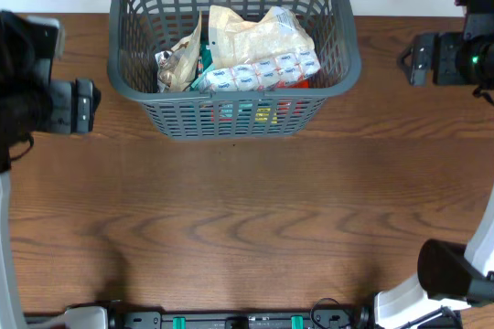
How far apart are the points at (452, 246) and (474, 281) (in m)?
0.084
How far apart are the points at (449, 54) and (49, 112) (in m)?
0.499
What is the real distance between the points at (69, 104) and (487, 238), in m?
0.480
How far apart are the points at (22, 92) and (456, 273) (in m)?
0.491
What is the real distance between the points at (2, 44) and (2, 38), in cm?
0.5
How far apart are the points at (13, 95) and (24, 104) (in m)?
0.014
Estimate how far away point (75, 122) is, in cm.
51.1
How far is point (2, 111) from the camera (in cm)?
35.4
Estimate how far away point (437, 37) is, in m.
0.537
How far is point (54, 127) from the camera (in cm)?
50.4
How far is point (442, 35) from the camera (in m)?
0.530
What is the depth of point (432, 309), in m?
0.555
